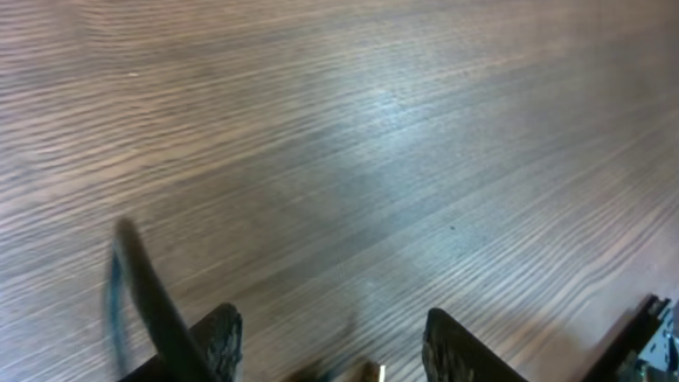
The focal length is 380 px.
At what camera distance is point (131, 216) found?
167mm

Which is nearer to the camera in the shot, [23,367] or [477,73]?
[23,367]

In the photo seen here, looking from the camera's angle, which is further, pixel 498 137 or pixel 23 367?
pixel 498 137

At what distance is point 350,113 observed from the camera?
225 mm

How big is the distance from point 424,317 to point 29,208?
0.24 meters

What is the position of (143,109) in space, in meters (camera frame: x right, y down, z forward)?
(-0.087, -0.036, 0.166)

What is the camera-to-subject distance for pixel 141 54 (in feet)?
0.54

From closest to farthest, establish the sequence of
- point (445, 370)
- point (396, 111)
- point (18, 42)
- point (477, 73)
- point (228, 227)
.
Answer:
point (445, 370) → point (18, 42) → point (228, 227) → point (396, 111) → point (477, 73)

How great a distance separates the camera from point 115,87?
160mm

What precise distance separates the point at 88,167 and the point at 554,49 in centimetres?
36.7

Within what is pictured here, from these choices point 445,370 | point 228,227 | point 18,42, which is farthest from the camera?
point 228,227

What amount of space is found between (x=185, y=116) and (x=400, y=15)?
0.15 m

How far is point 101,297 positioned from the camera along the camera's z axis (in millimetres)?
163

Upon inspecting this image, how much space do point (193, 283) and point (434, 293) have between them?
0.557 ft

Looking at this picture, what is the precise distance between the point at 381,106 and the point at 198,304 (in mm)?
154

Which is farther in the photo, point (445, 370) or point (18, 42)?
point (18, 42)

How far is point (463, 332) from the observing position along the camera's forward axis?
3.07 inches

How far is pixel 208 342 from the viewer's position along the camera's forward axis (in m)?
0.07

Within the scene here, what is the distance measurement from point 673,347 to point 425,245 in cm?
43.9

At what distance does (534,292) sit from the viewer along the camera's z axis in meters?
0.35

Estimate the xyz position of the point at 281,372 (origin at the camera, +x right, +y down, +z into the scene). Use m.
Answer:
(-0.033, 0.102, 0.213)

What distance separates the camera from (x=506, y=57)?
0.30m

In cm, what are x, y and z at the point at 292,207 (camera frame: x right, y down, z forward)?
(-2.6, 0.9, 20.9)
